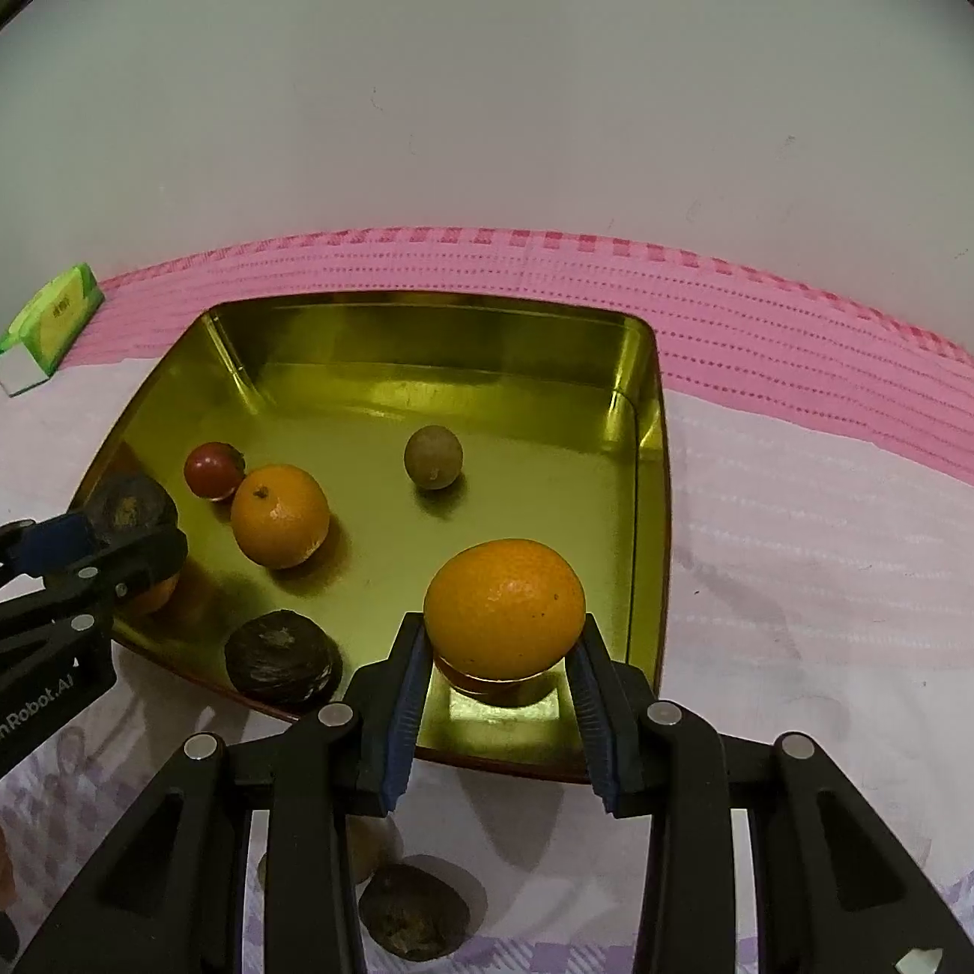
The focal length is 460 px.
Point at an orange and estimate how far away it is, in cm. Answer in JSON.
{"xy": [505, 608], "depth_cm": 9.7}
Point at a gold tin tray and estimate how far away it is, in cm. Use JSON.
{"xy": [426, 322], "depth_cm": 20.6}
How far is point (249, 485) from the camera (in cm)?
15.9
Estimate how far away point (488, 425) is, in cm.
21.3
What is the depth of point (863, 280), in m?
0.253
